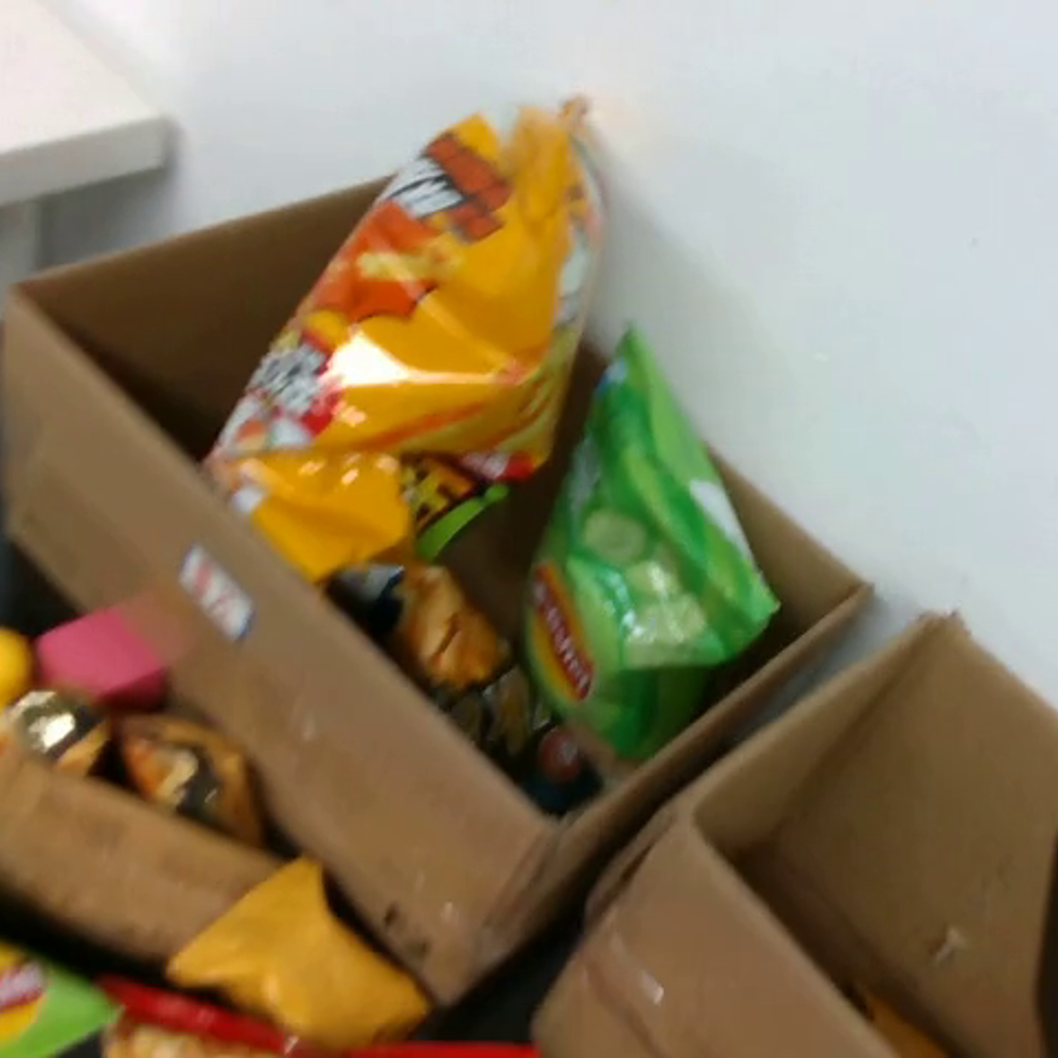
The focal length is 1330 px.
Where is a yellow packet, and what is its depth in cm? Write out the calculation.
Location: (415, 369)
Edge pixels: (294, 564), (585, 154)
Apparent size = √((585 − 294)² + (564 − 154)²) = 503 px
Real size ≈ 19.7 cm
Distance = focal length × real size / apparent size = 1330 × 19.7 / 503 = 52.1 cm
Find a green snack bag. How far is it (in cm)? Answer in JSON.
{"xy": [646, 594], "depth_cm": 53.3}
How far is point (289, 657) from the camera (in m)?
0.49
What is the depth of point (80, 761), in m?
0.53
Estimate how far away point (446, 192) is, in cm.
50.2
